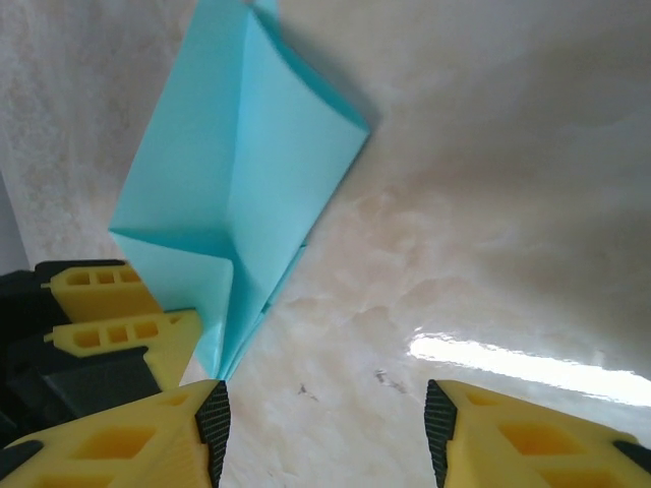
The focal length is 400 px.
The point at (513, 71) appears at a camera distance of 3.9 inches.
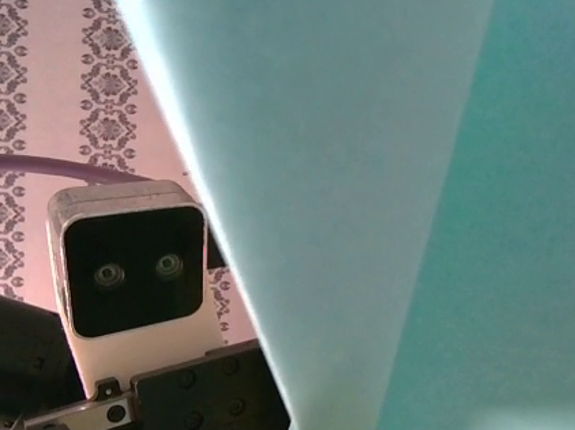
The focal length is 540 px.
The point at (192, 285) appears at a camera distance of 7.3 inches.
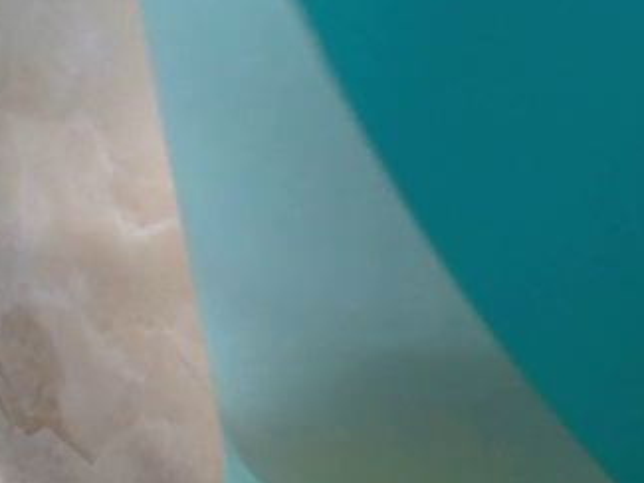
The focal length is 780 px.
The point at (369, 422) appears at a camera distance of 3.0 inches.
